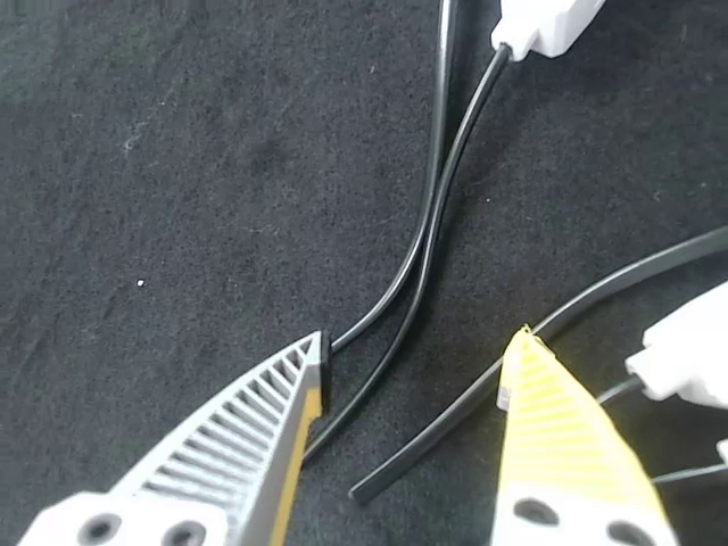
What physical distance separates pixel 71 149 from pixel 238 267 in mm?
86

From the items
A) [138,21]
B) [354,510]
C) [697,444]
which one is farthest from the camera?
[138,21]

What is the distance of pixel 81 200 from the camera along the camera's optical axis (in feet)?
0.62

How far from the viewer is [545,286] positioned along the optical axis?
136mm

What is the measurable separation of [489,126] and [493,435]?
84 millimetres

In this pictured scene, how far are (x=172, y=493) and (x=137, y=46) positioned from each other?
167 mm

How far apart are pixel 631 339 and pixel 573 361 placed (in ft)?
0.05

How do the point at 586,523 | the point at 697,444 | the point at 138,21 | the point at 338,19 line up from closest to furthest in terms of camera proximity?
the point at 586,523, the point at 697,444, the point at 338,19, the point at 138,21

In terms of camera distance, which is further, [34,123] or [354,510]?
[34,123]

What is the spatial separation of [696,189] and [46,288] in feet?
0.68

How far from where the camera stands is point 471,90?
0.487 ft

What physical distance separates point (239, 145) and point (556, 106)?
0.10 meters

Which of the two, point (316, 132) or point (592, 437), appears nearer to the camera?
point (592, 437)

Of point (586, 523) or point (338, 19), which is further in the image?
point (338, 19)

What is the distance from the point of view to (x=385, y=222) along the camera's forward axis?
0.496 ft

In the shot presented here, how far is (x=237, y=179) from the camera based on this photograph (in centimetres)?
16.9

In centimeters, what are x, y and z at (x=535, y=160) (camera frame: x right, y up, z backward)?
(5.0, 2.9, -14.1)

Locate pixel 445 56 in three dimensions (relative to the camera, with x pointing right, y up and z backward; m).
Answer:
(0.027, 0.060, -0.149)

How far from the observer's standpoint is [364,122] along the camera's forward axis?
0.16 meters

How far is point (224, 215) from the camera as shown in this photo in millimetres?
168

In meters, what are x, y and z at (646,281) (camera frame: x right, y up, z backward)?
(0.073, -0.004, -0.128)

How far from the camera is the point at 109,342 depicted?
0.580ft

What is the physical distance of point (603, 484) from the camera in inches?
3.09
